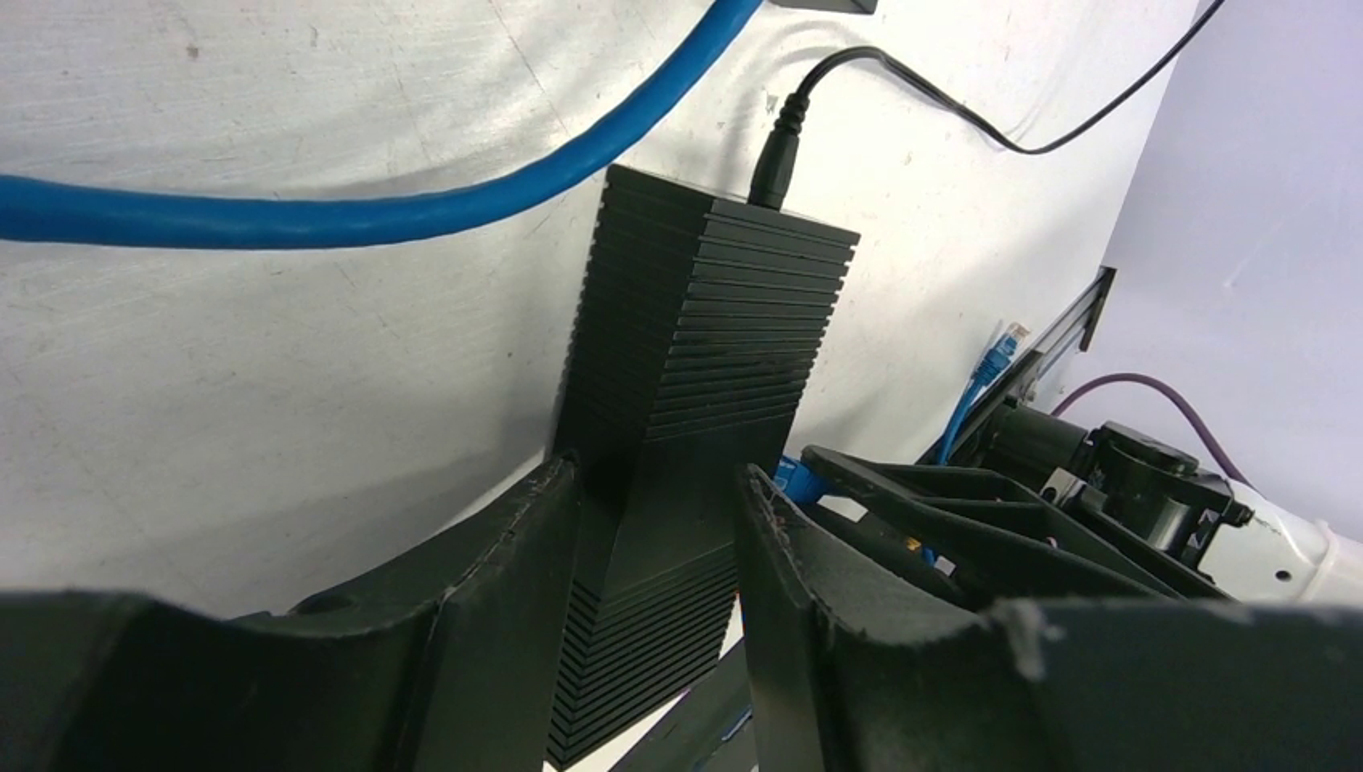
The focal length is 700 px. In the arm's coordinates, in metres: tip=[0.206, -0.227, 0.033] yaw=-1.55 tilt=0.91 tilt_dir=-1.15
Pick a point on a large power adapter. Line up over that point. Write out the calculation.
Large power adapter: at (717, 272)
Going straight down, the gripper lands at: (649, 471)
Error right in the picture ≈ 0.020 m
Error up in the picture ≈ 0.040 m
Picture right, in the arm's axes = (cos(yaw), sin(yaw)) = (cos(-1.55), sin(-1.55)) = (0.021, -1.000)
Picture up, in the arm's axes = (-sin(yaw), cos(yaw)) = (1.000, 0.021)
Move = error right × picture right + error up × picture up = 0.020 × (0.021, -1.000) + 0.040 × (1.000, 0.021) = (0.040, -0.019) m
Goal = tip + move = (0.206, -0.227) + (0.040, -0.019) = (0.246, -0.246) m
Length of the move = √(0.040² + (-0.019)²) = 0.044 m
Lined up before the move (within 0.02 m)? 0.044 ≥ 0.02, so no
